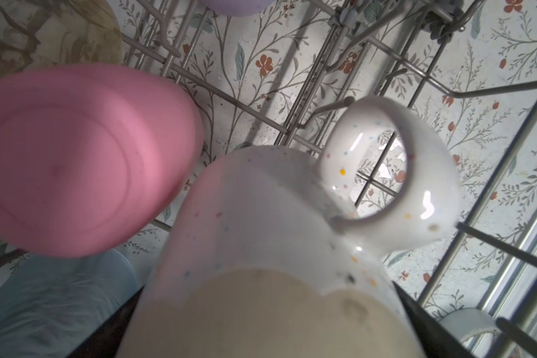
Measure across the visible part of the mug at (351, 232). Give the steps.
Actual span ≈ 7.8 cm
Edges: (170, 232), (450, 232)
Apparent span = 450 − 170 = 280 px
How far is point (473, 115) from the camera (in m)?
0.23
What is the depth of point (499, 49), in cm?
22.0
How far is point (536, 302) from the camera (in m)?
0.10
